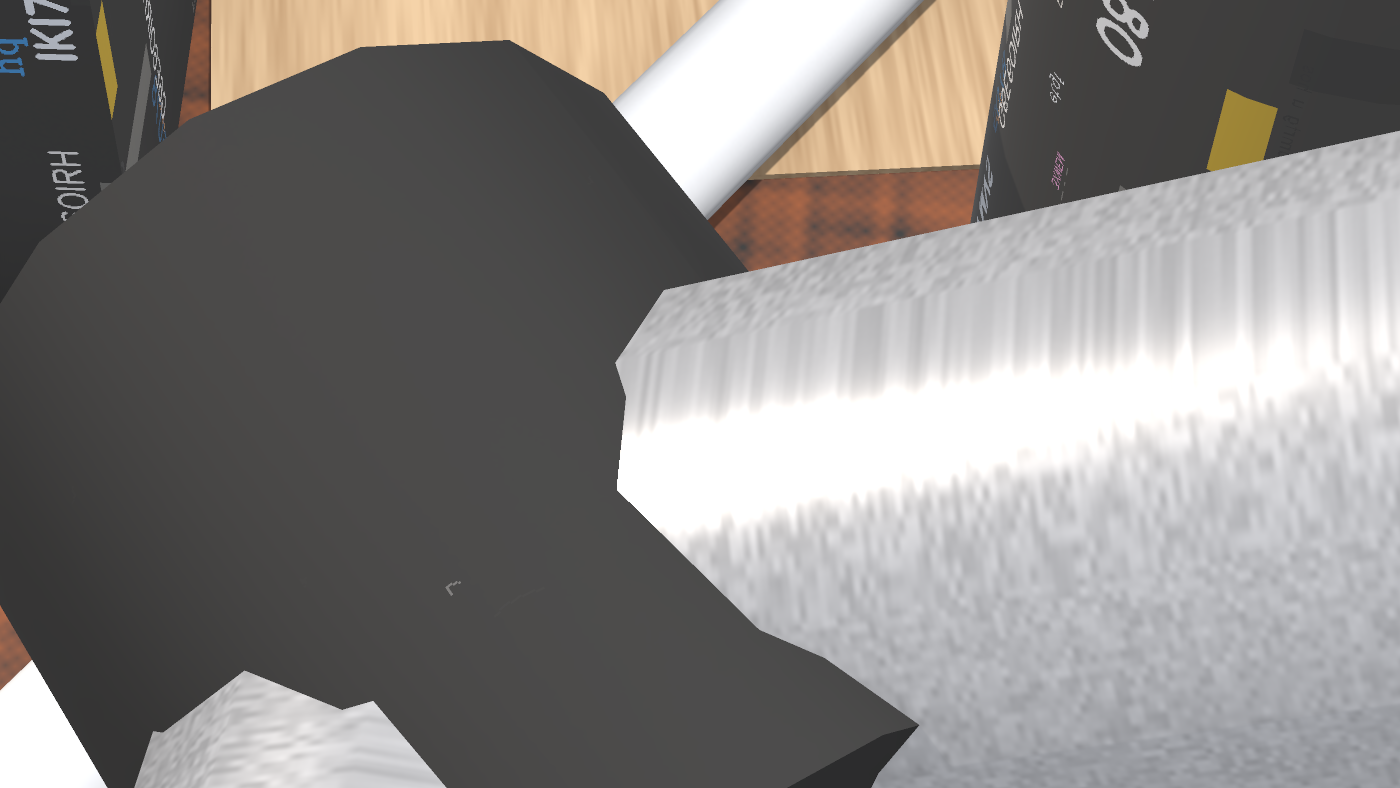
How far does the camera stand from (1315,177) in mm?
272

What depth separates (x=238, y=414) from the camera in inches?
11.51

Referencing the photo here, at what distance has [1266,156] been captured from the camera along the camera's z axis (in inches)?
14.85

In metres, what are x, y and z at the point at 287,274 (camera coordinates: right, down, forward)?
(-0.040, -0.012, 0.296)

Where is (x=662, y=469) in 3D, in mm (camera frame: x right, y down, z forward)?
(-3, 7, 281)

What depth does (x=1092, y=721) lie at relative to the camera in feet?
0.87

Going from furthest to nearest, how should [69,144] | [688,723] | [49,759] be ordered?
1. [69,144]
2. [49,759]
3. [688,723]

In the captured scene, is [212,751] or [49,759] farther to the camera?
[49,759]

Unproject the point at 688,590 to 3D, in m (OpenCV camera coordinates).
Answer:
(-0.001, 0.018, 0.276)

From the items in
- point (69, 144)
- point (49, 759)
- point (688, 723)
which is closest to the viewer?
point (688, 723)

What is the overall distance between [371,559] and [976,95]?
0.893 ft

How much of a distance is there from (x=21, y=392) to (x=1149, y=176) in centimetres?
15.4

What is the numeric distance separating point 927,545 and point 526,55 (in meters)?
0.09

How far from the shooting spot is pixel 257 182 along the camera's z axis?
11.92 inches

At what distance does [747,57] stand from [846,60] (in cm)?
2.2

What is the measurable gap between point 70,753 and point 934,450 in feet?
0.64

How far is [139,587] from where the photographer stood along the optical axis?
29.6 cm

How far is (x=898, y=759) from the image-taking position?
273 millimetres

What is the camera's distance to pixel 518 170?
309mm

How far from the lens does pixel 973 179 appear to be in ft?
1.72

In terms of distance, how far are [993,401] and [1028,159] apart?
0.499 feet

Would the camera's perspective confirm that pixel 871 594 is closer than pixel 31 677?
Yes
